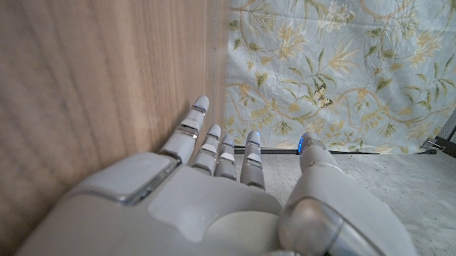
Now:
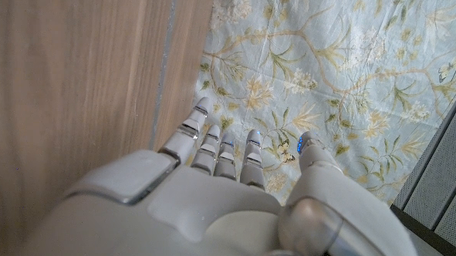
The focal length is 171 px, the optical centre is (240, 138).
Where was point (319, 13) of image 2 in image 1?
out of view
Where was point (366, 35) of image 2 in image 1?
out of view
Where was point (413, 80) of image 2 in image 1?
out of view
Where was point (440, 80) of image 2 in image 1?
out of view
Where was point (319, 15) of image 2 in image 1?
out of view
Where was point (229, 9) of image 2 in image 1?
out of view
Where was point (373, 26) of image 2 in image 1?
out of view
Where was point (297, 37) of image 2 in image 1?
out of view
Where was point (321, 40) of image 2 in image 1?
out of view
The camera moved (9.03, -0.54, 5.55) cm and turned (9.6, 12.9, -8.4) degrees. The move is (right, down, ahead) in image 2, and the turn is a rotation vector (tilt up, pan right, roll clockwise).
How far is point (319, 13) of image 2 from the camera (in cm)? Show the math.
In image 1: out of view, so can't triangulate
Depth ≈ 47.9 cm
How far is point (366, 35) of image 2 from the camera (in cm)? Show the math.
In image 1: out of view, so can't triangulate
Depth ≈ 51.1 cm
